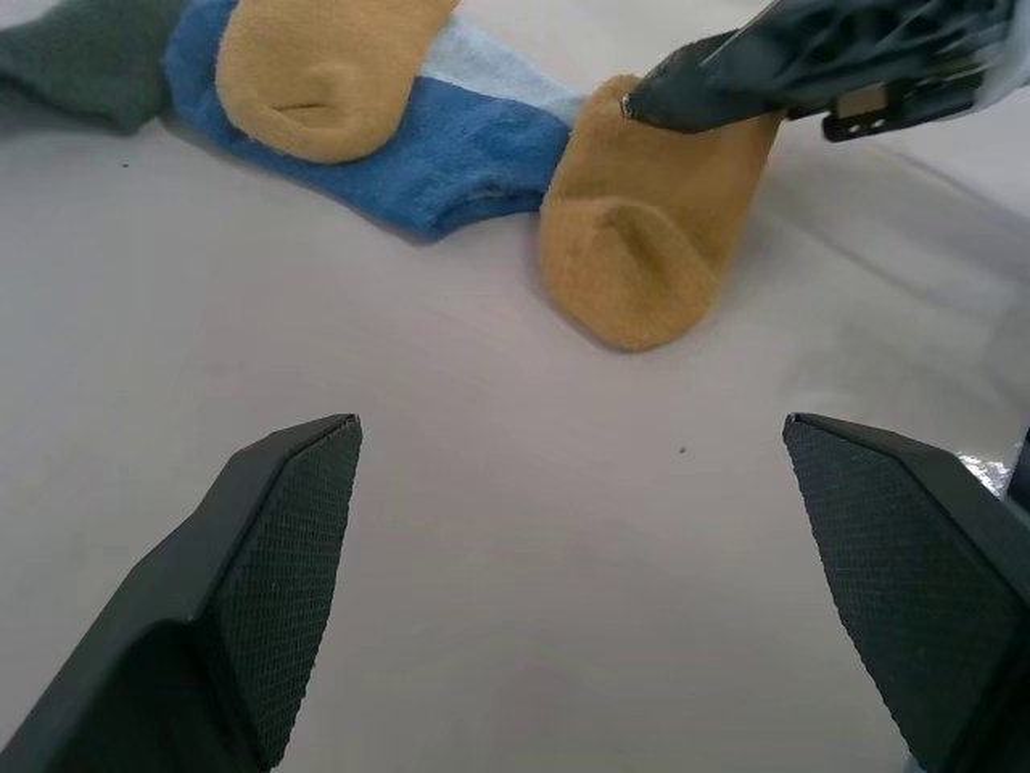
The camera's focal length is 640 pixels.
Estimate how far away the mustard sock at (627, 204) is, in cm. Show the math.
Actual size ≈ 7.1 cm
Edge pixels: (552, 176), (736, 245)
Apparent size = sqrt((736 - 552)^2 + (245 - 176)^2) = 197 px
Depth = focal length * actual size / apparent size = 640 * 7.1 / 197 = 23.1 cm
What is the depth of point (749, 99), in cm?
19.8
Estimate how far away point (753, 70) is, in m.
0.19
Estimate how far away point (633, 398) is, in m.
0.19
